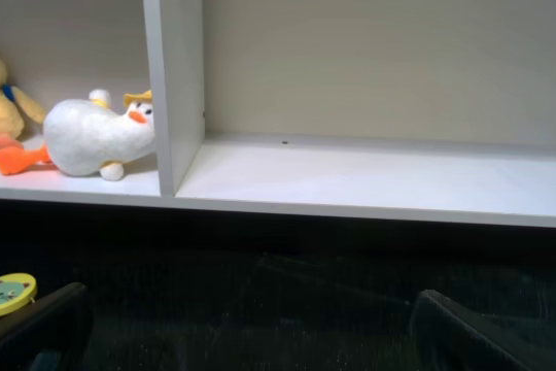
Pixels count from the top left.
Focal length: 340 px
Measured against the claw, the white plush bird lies left.
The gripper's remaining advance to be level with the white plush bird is 22.3 cm.
